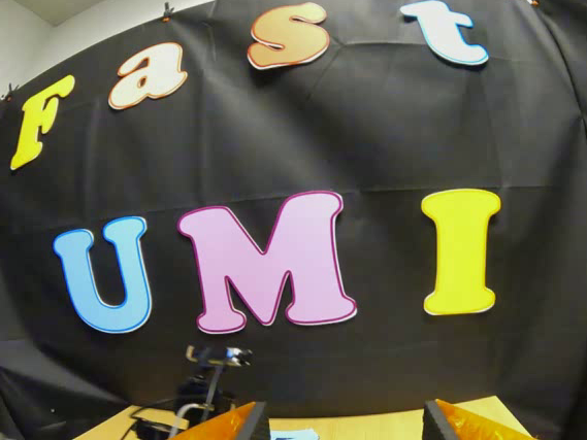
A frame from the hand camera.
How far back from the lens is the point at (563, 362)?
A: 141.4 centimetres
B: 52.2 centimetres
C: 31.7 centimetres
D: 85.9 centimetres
B: 52.2 centimetres
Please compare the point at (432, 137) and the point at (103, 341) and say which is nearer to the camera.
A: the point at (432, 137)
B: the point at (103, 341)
A: the point at (432, 137)
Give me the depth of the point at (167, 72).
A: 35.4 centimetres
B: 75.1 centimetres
B: 75.1 centimetres
